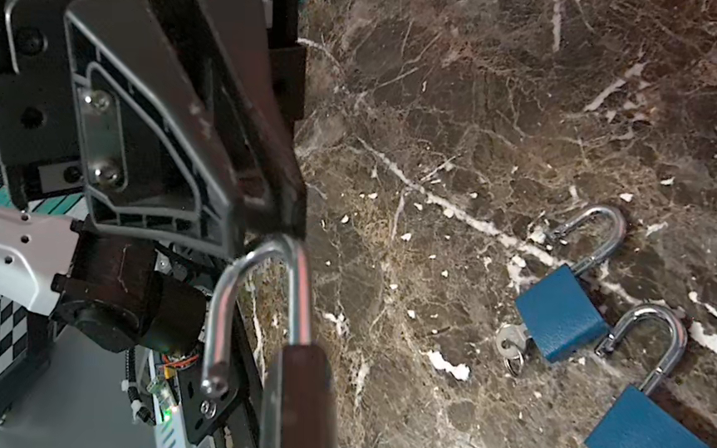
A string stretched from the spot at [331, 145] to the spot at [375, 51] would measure 9.7 cm.
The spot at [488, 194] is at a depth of 38.3 cm.
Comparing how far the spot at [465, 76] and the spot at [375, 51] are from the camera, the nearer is the spot at [465, 76].
